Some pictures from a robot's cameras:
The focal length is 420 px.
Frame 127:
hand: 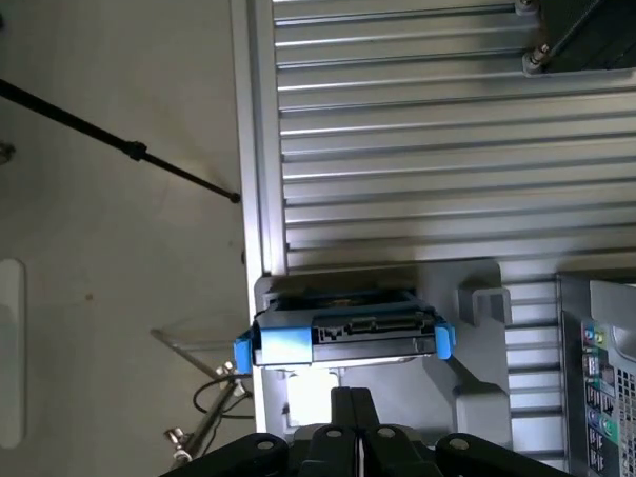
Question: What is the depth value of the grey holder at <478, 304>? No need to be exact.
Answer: It's roughly 35 cm from the lens.

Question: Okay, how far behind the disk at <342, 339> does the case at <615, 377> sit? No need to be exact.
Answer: About 9 cm further away.

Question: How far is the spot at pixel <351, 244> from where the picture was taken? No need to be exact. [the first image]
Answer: Around 37 cm.

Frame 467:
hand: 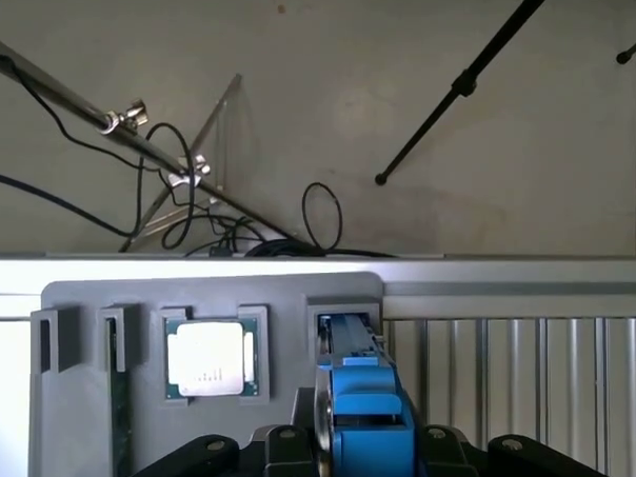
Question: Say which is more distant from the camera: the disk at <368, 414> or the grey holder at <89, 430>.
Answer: the grey holder

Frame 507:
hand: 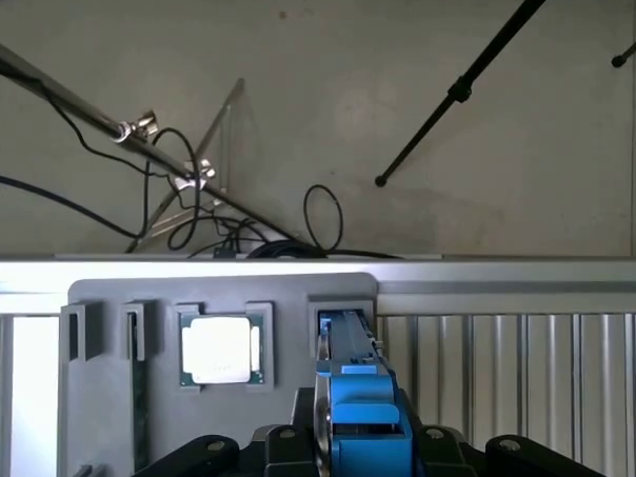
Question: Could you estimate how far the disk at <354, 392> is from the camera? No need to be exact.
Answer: Around 11 cm.

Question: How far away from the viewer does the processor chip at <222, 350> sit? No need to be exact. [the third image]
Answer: I'd say 26 cm.

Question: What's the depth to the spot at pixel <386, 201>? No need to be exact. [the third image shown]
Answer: The spot at pixel <386, 201> sits about 115 cm away.

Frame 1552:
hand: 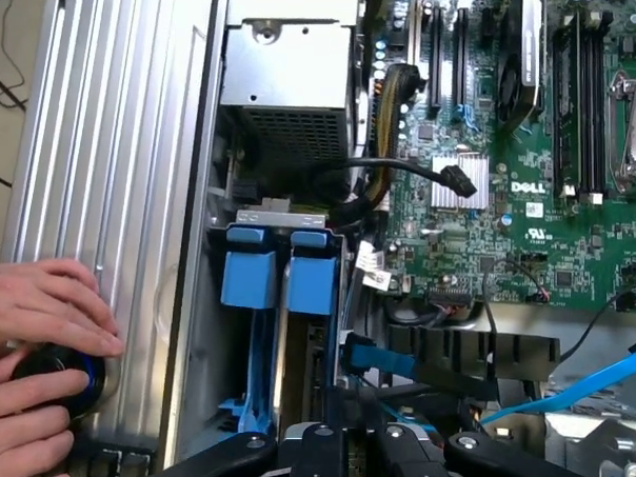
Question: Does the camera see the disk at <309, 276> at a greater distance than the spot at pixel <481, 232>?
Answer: no

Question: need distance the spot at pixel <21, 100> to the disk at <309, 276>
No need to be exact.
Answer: That's roughly 169 cm.

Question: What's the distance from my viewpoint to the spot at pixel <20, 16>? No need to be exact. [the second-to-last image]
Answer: Depth: 113 cm.

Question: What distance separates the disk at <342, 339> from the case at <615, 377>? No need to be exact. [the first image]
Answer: It's about 23 cm.

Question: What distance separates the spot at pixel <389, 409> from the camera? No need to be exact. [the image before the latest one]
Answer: 10 cm from the camera.

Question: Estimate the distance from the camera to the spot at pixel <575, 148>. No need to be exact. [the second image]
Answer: Approximately 116 cm.

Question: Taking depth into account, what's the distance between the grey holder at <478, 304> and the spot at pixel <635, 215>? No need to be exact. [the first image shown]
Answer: 16 cm or so.

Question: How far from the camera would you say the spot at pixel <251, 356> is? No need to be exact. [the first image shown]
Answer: I'd estimate 22 cm.

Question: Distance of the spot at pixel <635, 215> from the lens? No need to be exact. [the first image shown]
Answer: Around 36 cm.

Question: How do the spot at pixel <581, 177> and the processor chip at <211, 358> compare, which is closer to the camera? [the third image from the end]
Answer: The processor chip at <211, 358>, by the look of it.

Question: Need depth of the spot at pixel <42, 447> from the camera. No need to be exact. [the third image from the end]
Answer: The depth is 25 cm.

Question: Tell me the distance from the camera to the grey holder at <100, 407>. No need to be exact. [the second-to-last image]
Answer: About 27 cm from the camera.

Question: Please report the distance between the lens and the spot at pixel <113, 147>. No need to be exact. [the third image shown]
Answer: Depth: 112 cm.

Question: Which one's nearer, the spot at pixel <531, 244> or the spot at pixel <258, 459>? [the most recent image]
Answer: It looks like the spot at pixel <258, 459> is nearer.

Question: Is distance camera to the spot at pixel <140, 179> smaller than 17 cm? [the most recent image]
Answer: no

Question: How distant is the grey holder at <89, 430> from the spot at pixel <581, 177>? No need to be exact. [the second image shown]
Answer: Roughly 129 cm.

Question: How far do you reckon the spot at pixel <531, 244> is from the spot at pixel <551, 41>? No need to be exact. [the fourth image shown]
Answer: Best guess: 17 cm.

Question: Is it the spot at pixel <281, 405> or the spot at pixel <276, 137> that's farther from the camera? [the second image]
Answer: That's the spot at pixel <276, 137>.

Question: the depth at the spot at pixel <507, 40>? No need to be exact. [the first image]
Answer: Somewhere near 36 cm.

